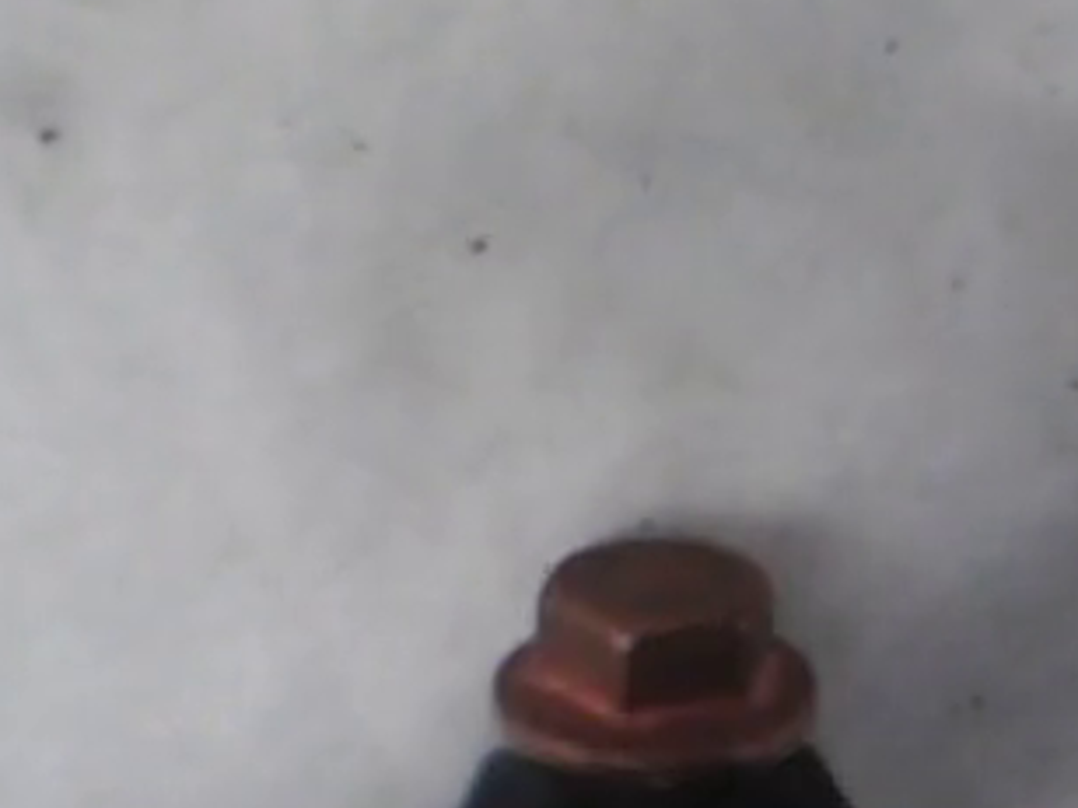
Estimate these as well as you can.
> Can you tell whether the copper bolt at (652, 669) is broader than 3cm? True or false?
false
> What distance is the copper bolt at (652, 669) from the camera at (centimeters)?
approximately 10.8cm
